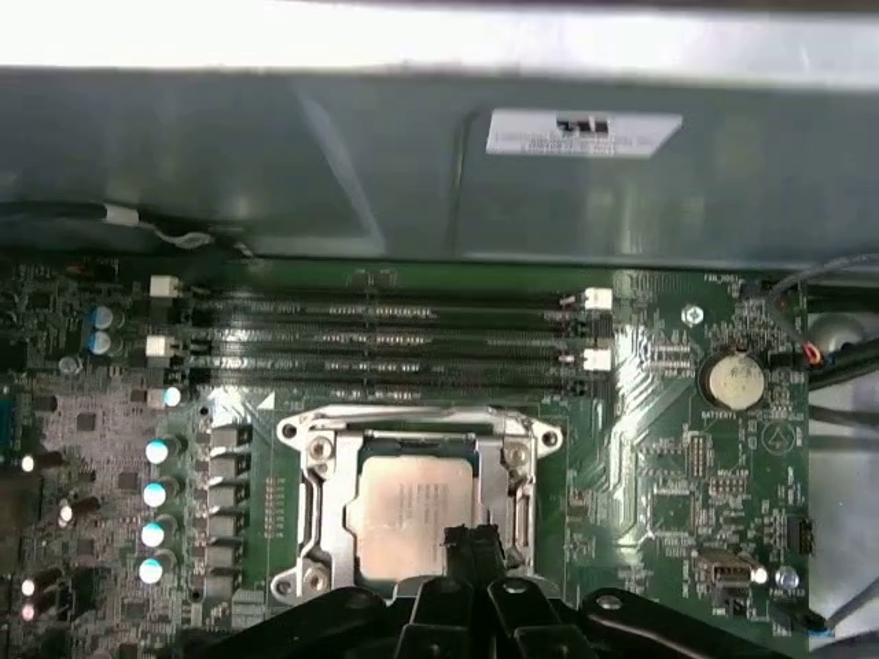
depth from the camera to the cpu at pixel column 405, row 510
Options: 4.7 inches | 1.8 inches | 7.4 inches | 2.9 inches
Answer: 7.4 inches
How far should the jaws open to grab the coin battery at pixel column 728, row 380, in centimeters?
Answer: 2.3 centimeters
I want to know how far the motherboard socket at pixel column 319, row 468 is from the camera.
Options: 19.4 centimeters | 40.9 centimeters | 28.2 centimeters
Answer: 19.4 centimeters
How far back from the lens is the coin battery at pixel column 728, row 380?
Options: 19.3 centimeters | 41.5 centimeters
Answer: 19.3 centimeters
